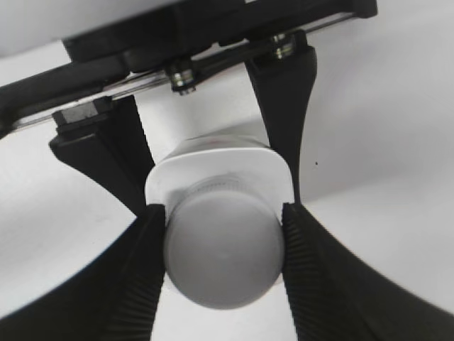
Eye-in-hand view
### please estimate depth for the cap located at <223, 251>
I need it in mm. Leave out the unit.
98

